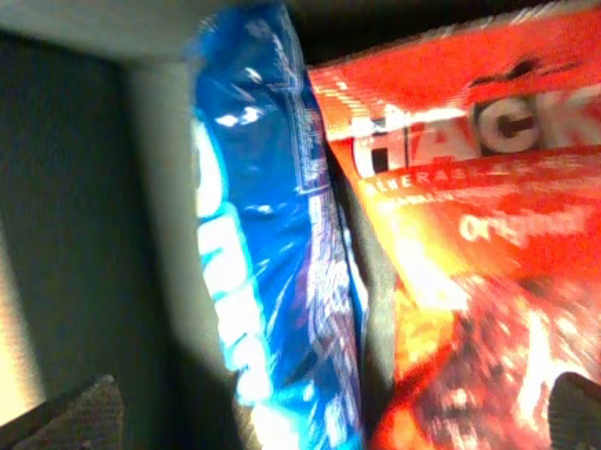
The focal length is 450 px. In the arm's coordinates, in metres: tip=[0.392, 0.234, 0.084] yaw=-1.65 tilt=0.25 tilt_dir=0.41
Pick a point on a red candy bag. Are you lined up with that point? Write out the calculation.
Red candy bag: pixel (524, 128)
Where the gripper would land: (353, 302)
Offset right in the picture ~ 0.048 m
Offset up in the picture ~ 0.061 m
Picture right, in the arm's axes = (cos(yaw), sin(yaw)) = (cos(-1.65), sin(-1.65)) = (-0.079, -0.997)
Picture up, in the arm's axes = (-sin(yaw), cos(yaw)) = (0.997, -0.079)
Move = offset right * picture right + offset up * picture up = 0.048 * (-0.079, -0.997) + 0.061 * (0.997, -0.079) = (0.057, -0.053) m
New position = tip + move = (0.392, 0.234) + (0.057, -0.053) = (0.449, 0.181) m
Length of the move = sqrt(0.057**2 + (-0.053)**2) = 0.078 m
Lined up (within 0.02 m)? 0.078 >= 0.02, so no
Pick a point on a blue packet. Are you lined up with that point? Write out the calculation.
Blue packet: pixel (270, 236)
Where the gripper would land: (353, 302)
Offset right in the picture ~ -0.025 m
Offset up in the picture ~ 0.028 m
Picture right, in the arm's axes = (cos(yaw), sin(yaw)) = (cos(-1.65), sin(-1.65)) = (-0.079, -0.997)
Picture up, in the arm's axes = (-sin(yaw), cos(yaw)) = (0.997, -0.079)
Move = offset right * picture right + offset up * picture up = -0.025 * (-0.079, -0.997) + 0.028 * (0.997, -0.079) = (0.030, 0.023) m
New position = tip + move = (0.392, 0.234) + (0.030, 0.023) = (0.422, 0.257) m
Length of the move = sqrt(0.030**2 + 0.023**2) = 0.038 m
Lined up (within 0.02 m)? 0.038 >= 0.02, so no
